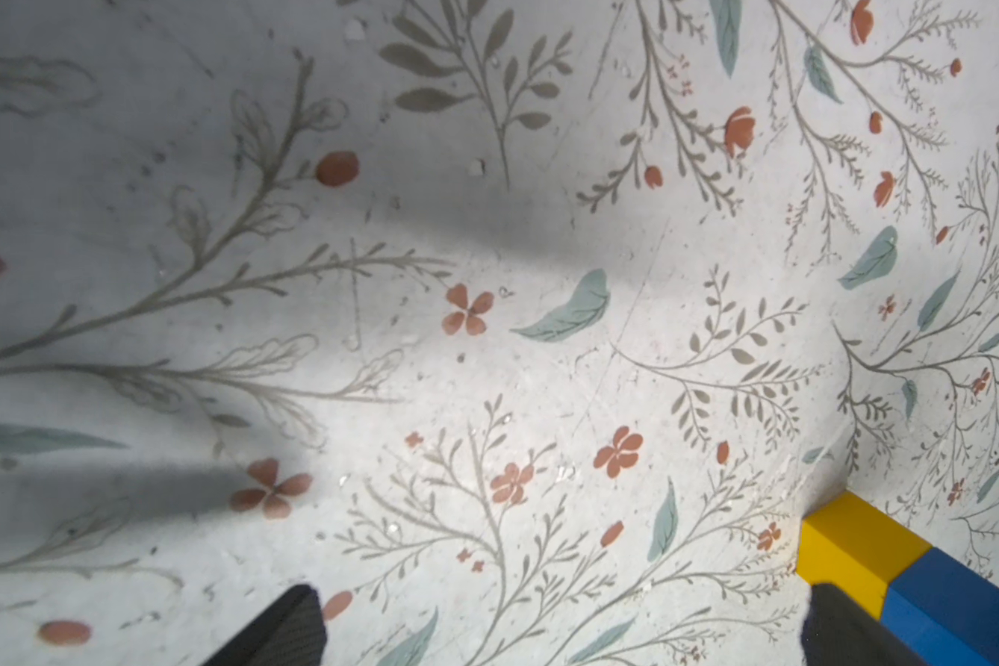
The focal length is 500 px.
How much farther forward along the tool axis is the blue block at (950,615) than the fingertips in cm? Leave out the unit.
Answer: 5.3
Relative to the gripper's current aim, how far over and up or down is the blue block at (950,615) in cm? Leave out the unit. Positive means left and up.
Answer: (-14.1, -8.0)
